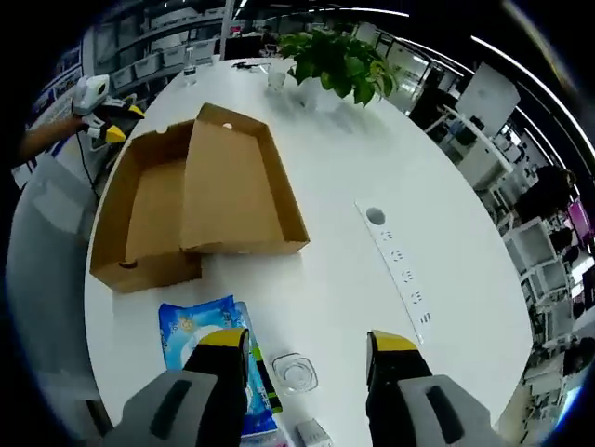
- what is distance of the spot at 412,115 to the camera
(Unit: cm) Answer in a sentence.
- In camera coordinates, the spot at 412,115 has a depth of 330.7 centimetres.
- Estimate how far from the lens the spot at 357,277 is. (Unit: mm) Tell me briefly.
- The depth of the spot at 357,277 is 295 millimetres.
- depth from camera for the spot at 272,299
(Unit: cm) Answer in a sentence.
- From the lens, the spot at 272,299 is about 25.6 centimetres away.
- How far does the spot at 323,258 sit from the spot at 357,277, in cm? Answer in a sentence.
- A straight line from the spot at 357,277 to the spot at 323,258 would be 6.2 centimetres long.
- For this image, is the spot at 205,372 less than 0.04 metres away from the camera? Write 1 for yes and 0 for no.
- 0
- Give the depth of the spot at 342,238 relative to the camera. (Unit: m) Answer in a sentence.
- The estimated depth of the spot at 342,238 from the camera is 0.324 metres.
